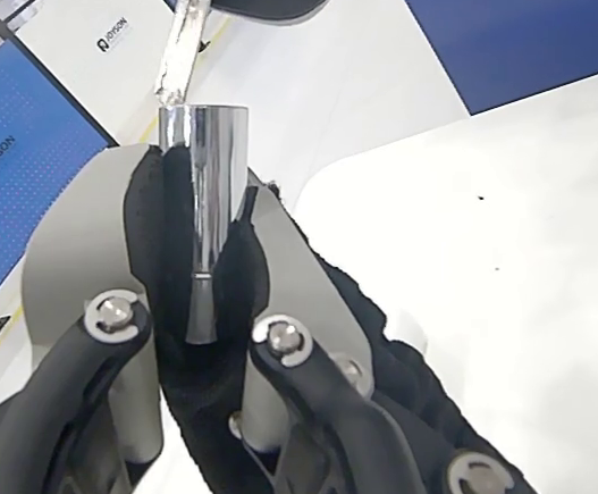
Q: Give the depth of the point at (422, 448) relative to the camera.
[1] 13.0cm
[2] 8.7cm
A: 2
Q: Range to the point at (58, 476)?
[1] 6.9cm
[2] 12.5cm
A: 1
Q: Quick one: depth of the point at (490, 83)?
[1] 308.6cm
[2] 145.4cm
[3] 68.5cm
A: 3
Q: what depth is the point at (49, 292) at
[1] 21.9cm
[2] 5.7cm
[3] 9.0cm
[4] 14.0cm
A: 3
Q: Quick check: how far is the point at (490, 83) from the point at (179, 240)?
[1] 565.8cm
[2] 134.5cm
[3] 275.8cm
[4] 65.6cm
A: 4
